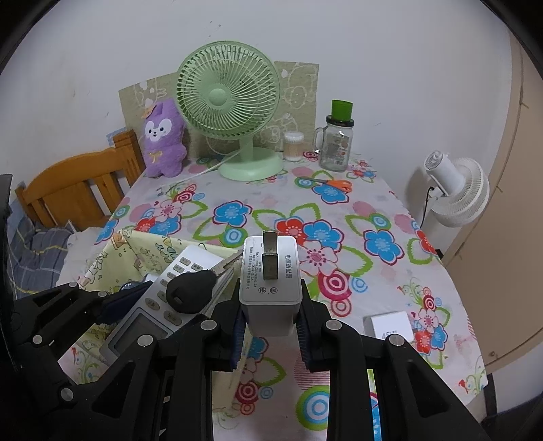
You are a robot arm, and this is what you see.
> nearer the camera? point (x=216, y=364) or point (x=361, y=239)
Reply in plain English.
Of the two, point (x=216, y=364) and point (x=361, y=239), the one nearest the camera is point (x=216, y=364).
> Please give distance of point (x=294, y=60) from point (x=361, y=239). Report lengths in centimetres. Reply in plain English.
The segment joining point (x=294, y=60) and point (x=361, y=239) has a length of 48.8 cm.
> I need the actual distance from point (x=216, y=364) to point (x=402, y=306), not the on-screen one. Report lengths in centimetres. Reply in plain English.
A straight line from point (x=216, y=364) to point (x=402, y=306) would be 28.3 cm long.
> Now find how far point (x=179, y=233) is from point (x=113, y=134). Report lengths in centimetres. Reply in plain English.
Measured point to point, point (x=113, y=134) and point (x=179, y=233) are 49.4 cm apart.
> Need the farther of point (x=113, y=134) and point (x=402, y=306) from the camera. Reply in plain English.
When point (x=113, y=134) and point (x=402, y=306) are compared by camera distance, the farther is point (x=113, y=134).
